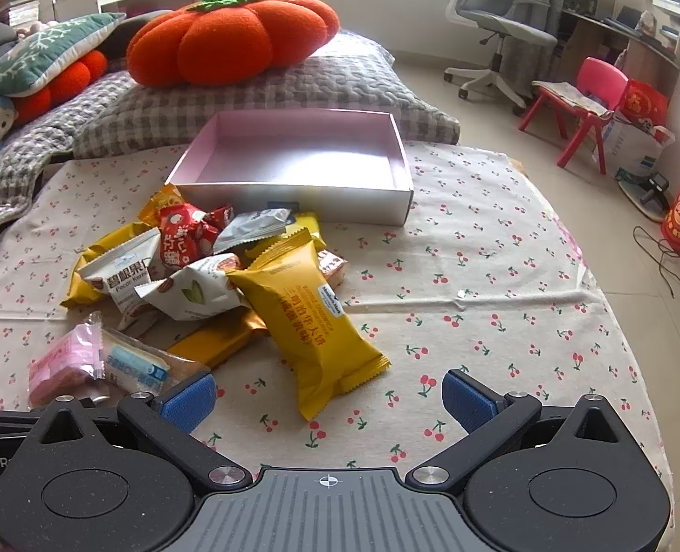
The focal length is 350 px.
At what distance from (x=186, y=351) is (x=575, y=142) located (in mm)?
1510

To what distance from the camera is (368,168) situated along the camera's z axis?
42.8cm

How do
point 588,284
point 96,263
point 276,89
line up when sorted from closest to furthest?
point 96,263 → point 588,284 → point 276,89

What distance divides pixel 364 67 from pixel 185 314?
0.522 metres

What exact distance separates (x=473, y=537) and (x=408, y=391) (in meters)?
0.206

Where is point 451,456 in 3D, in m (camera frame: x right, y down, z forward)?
(0.023, 0.036, 0.061)

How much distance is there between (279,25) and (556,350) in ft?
1.761

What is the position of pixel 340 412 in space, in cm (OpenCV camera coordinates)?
(0.1, 9.3, 22.5)

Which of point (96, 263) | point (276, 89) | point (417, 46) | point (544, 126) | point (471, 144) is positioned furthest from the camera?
point (417, 46)

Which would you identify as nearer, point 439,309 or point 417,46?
point 439,309

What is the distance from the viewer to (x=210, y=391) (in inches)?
4.48

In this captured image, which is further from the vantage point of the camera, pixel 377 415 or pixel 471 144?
pixel 471 144

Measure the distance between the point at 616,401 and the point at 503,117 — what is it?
1.667 m

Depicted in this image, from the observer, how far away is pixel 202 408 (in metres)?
0.107

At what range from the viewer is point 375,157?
44.8cm

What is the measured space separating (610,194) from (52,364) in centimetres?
171.0

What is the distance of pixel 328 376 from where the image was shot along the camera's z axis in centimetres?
21.6

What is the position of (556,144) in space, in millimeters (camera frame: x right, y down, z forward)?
(1045, -641, 1354)

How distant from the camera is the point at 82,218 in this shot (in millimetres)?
360

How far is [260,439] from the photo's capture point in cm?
20.8

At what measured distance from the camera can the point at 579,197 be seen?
1061 mm

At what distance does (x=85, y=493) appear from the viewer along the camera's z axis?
4.0 centimetres

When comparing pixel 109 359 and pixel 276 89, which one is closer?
pixel 109 359
